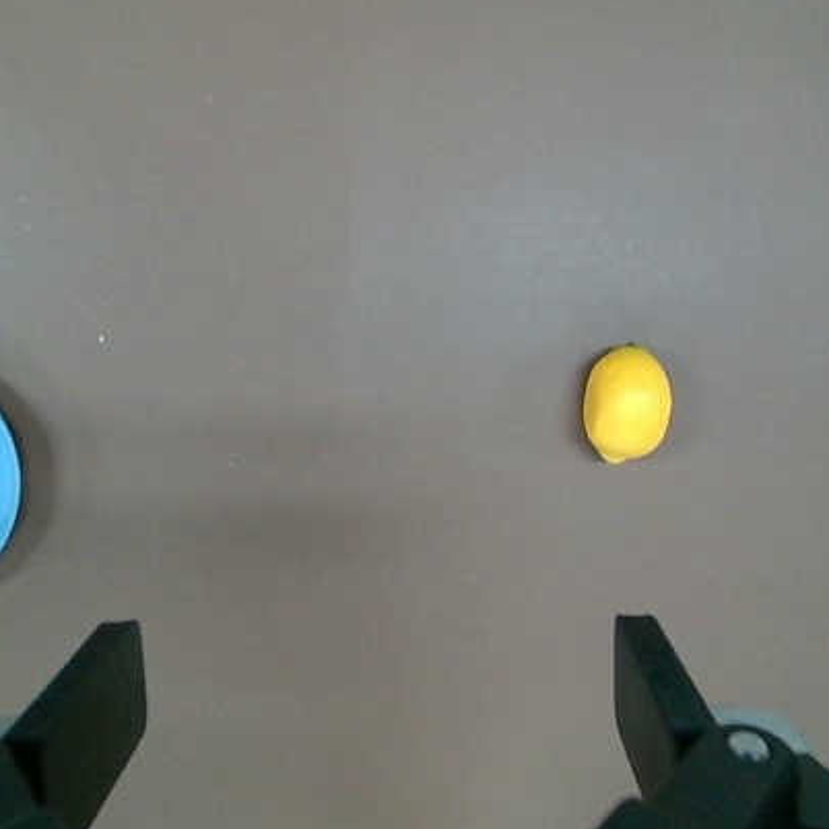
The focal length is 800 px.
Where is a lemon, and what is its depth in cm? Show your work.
Position in the image: (625, 401)
Edges: (627, 345), (627, 458)
Apparent span = 458 - 345 = 113 px
True span ≈ 8.5 cm
Distance from the camera = focal length · true span / apparent span = 800 · 8.5 / 113 = 60.2 cm
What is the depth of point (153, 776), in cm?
65.8
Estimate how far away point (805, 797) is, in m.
0.10
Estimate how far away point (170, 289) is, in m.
0.65
